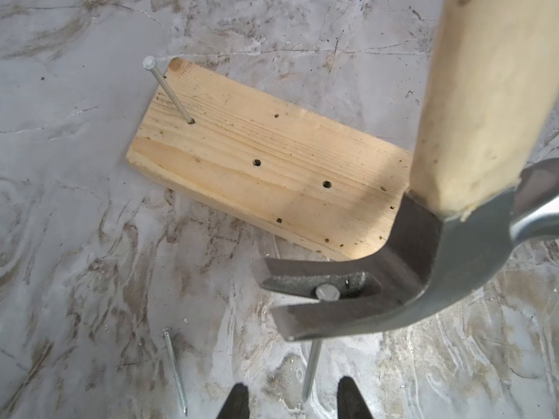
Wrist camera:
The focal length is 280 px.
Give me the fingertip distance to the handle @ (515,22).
10.9 cm
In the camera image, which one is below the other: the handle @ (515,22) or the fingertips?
the fingertips
